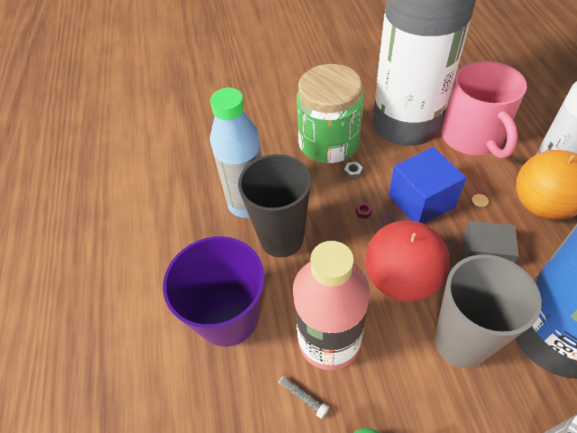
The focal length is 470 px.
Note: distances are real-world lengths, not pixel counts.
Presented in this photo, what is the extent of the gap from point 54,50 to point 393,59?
1.887 ft

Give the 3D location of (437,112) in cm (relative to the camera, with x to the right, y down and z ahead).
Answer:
(17.7, -12.3, 56.8)

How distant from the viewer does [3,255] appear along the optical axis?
54.2cm

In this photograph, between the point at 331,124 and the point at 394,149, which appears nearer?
the point at 331,124

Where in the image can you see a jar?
[329,113]

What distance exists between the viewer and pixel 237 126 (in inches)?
17.76

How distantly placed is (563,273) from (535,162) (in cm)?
17.8

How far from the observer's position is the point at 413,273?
42.9 cm

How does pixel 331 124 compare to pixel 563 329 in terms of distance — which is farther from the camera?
pixel 331 124

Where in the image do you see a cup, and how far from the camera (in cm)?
(273, 191), 50.6 cm

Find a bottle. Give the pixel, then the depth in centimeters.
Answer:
[330,307], 35.1 centimeters

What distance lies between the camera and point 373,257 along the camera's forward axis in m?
0.450

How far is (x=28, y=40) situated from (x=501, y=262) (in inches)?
32.20

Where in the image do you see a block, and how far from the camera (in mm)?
(490, 240), 486 mm

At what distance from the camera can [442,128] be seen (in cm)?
60.9

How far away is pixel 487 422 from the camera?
1.352 ft

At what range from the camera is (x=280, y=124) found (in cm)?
64.1

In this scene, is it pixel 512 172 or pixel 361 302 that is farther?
pixel 512 172

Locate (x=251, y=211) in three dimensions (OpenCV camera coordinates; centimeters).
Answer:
(-3.5, -0.5, 44.8)

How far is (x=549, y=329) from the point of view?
397 millimetres

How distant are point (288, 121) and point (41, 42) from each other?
0.477 meters
